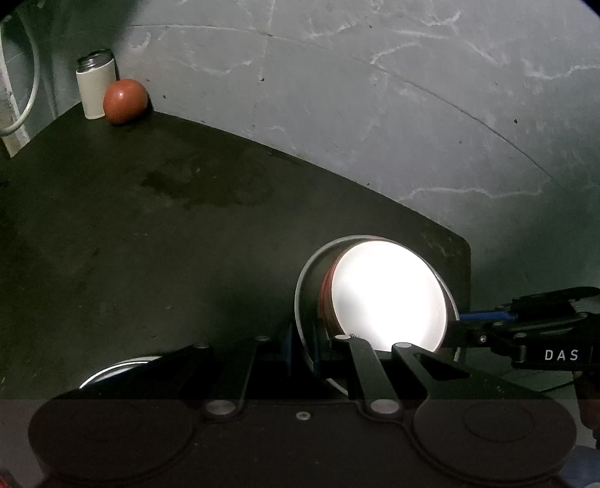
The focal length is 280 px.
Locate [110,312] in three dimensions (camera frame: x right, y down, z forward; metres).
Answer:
(-0.167, 0.048, 0.191)

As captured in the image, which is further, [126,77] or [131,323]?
[126,77]

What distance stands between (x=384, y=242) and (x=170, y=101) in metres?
0.36

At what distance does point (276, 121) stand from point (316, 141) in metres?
0.06

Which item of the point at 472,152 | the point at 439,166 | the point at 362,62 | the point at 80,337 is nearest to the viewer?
the point at 80,337

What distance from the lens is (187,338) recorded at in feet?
0.66

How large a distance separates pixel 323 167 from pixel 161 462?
13.69 inches

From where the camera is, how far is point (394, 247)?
0.644 ft

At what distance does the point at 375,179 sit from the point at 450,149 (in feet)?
0.34

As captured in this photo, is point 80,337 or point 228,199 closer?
point 80,337

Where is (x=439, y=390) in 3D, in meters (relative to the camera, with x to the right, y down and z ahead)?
(0.035, 0.035, 0.061)

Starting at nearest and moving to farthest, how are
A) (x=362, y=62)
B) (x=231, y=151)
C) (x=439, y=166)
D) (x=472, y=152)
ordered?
(x=362, y=62) → (x=472, y=152) → (x=439, y=166) → (x=231, y=151)

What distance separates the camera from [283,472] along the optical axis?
0.04 m

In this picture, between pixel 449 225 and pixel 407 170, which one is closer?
pixel 407 170

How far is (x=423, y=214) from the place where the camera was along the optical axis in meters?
0.35

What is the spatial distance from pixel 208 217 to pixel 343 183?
0.17 meters

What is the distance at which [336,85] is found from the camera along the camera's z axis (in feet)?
0.84

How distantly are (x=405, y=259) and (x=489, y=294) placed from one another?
0.33 m

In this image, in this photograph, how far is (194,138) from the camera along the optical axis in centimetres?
32.5

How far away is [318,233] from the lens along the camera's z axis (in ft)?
0.94

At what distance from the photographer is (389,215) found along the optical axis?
324 millimetres

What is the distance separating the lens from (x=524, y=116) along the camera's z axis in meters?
0.19

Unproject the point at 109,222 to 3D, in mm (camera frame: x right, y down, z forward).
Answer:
(-203, -35, 234)
